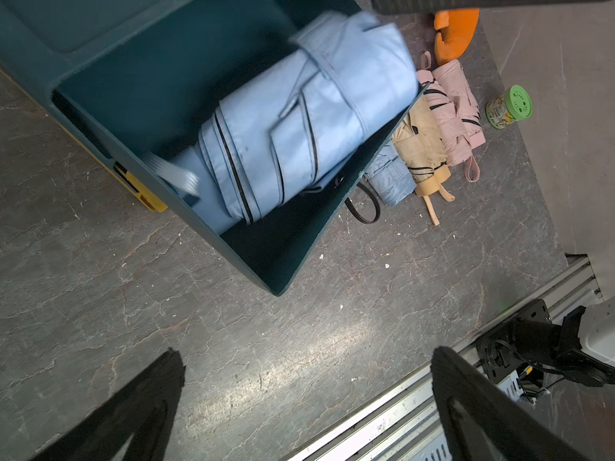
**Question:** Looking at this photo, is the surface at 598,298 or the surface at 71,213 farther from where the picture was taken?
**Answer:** the surface at 598,298

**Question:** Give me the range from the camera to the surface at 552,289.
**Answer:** 21.8 inches

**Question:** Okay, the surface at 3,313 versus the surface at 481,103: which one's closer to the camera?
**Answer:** the surface at 3,313

